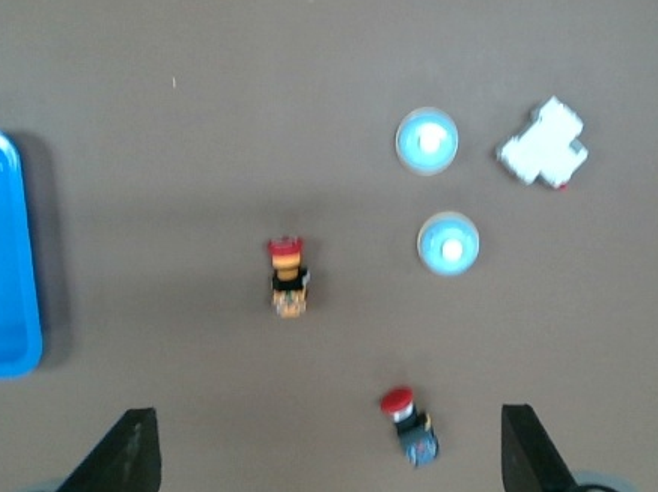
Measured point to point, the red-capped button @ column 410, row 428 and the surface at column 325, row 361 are 11.5 centimetres apart.
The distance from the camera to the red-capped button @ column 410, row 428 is 63.3 centimetres.
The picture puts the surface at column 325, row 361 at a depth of 65.4 centimetres.
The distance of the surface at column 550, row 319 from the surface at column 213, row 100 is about 43.1 centimetres.
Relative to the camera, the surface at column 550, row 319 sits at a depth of 62.5 centimetres.
